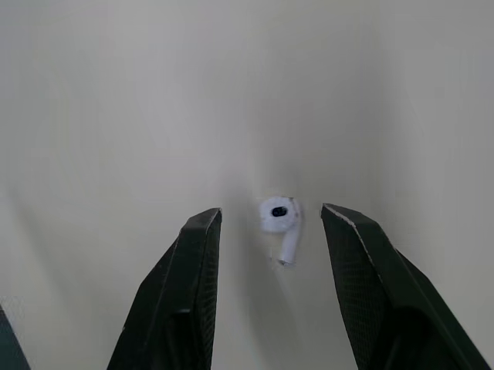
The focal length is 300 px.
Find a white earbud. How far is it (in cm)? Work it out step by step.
Location: (280, 212)
Endpoints: (265, 230), (300, 230)
Apparent span = 300 - 265 = 35 px
True span ≈ 1.7 cm
Depth = focal length × true span / apparent span = 300 × 1.7 / 35 = 14.6 cm
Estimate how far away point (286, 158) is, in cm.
13.8
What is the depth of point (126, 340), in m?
0.056
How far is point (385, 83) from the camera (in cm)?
12.7
